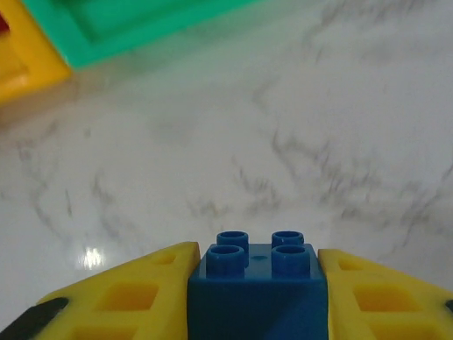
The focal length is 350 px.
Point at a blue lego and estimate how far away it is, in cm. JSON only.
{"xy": [251, 291], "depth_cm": 7.6}
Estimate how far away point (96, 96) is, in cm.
20.2
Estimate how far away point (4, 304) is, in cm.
18.1
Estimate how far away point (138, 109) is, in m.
0.20
